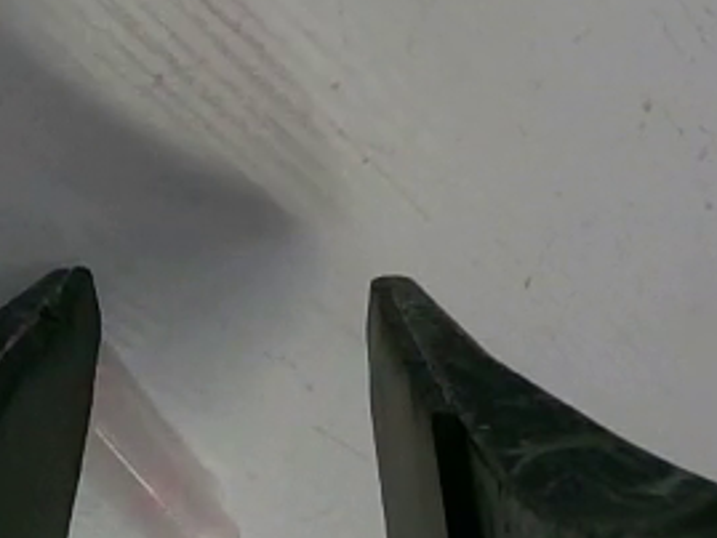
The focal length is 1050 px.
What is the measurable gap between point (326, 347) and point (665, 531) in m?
0.132

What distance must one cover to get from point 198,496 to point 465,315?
0.055 meters

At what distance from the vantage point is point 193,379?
16.5 cm

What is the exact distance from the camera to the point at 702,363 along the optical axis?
8.78 inches

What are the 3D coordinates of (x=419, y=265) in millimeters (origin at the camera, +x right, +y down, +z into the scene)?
(10, -1, 177)

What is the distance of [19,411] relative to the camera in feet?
0.356

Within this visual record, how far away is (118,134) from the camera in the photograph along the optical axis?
14.3 cm

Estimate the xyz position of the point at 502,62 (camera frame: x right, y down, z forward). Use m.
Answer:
(0.023, -0.034, 0.170)

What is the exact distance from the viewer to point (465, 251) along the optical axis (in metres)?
0.181

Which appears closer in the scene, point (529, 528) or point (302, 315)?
point (529, 528)

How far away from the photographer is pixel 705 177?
203 mm

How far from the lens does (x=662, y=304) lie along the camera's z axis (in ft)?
0.690

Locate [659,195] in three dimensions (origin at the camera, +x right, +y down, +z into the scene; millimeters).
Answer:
(55, -14, 199)

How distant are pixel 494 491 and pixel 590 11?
0.118m

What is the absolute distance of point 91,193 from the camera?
0.145m

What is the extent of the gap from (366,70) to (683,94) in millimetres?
66

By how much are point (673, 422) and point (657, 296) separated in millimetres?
32

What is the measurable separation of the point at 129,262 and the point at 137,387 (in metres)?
0.021

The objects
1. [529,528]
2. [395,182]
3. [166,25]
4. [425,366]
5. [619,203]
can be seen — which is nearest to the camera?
[529,528]

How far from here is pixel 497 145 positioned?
0.577 feet

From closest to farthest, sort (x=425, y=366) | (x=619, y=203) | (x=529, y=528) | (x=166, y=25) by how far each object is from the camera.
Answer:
(x=529, y=528)
(x=425, y=366)
(x=166, y=25)
(x=619, y=203)

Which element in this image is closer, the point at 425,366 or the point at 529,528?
the point at 529,528

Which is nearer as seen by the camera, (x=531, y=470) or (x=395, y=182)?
(x=531, y=470)
